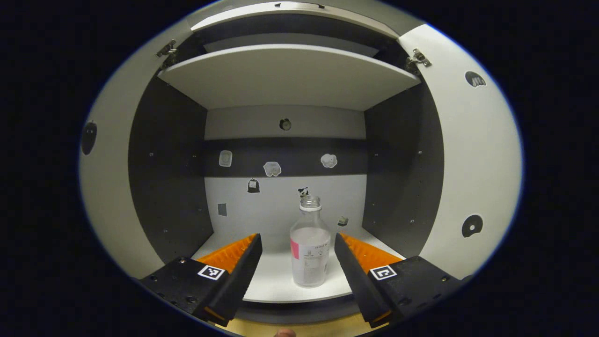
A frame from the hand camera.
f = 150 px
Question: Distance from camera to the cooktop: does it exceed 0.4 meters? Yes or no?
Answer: not in this picture

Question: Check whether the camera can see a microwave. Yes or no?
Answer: no

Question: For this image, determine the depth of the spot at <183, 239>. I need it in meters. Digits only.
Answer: 0.223

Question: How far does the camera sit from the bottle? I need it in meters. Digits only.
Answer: 0.171

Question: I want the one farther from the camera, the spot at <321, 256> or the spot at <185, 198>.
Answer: spot at <185, 198>

